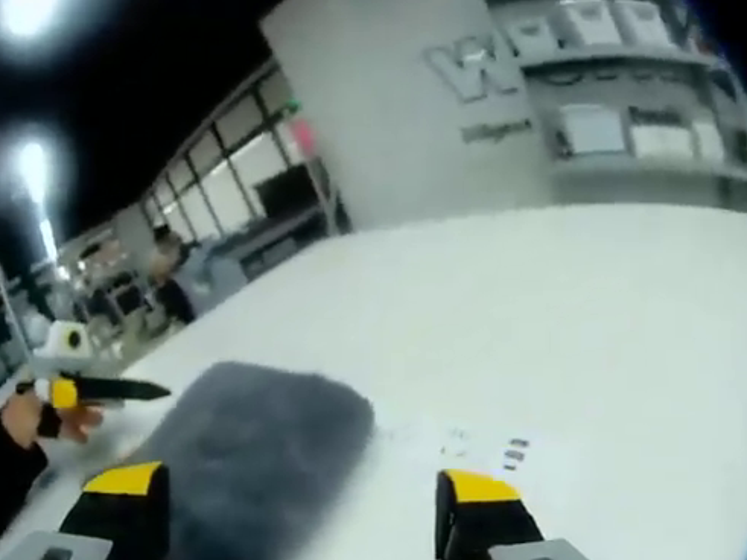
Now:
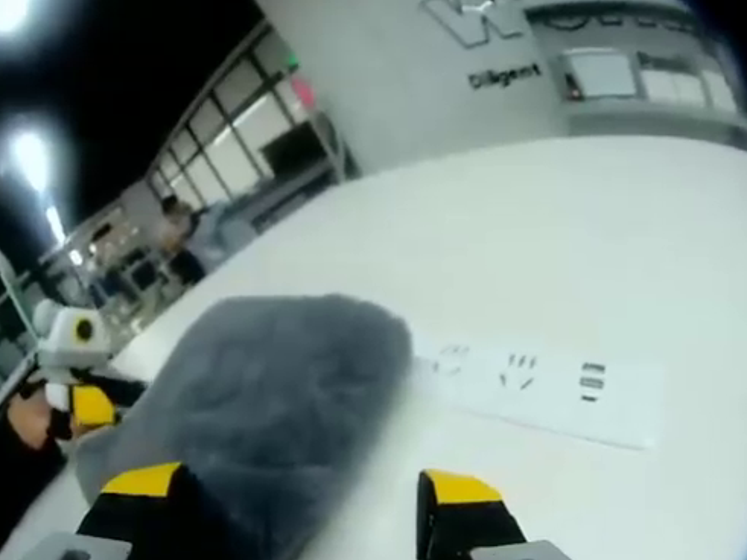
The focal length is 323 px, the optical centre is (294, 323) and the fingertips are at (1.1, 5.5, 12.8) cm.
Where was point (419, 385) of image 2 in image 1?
[377, 453]
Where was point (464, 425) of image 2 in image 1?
[409, 493]
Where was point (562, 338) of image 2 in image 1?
[511, 412]
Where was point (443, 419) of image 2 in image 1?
[394, 482]
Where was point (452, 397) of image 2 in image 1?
[402, 464]
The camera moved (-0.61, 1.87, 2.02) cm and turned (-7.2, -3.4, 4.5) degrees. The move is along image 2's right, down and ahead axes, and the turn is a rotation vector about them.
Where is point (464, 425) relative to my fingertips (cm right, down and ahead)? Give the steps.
Match in image 1: (409, 493)
Lens distortion: too large to triangulate
Estimated depth ≈ 15.4 cm
Right of the camera ≈ 9.4 cm
Down from the camera ≈ 5.6 cm
From the fingertips = (right, down, depth) − fingertips = (9.4, 5.6, 15.4) − (1.1, 5.5, 12.8) = (8.3, 0.1, 2.6) cm
Between the fingers? no
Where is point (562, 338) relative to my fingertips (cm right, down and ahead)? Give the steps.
Match in image 1: (511, 412)
Lens distortion: too large to triangulate
Estimated depth ≈ 15.2 cm
Right of the camera ≈ 16.9 cm
Down from the camera ≈ 0.9 cm
From the fingertips = (right, down, depth) − fingertips = (16.9, 0.9, 15.2) − (1.1, 5.5, 12.8) = (15.8, -4.6, 2.4) cm
Between the fingers? no
